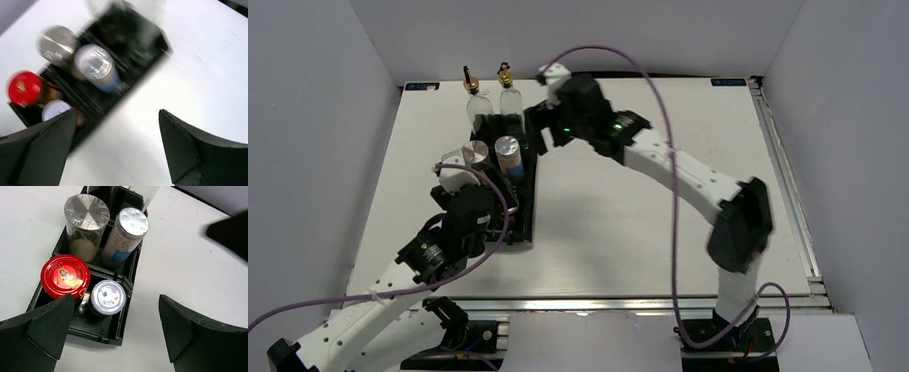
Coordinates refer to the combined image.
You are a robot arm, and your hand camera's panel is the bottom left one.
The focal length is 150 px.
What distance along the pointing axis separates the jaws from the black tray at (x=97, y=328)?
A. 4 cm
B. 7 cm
A
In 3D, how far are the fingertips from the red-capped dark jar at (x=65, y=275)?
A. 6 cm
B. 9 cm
B
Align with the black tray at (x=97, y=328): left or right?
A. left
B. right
A
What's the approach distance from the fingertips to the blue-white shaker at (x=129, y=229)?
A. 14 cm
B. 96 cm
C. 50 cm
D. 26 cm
A
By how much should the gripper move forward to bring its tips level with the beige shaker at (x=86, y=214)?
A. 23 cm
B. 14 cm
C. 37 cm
B
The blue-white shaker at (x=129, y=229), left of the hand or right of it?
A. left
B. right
B
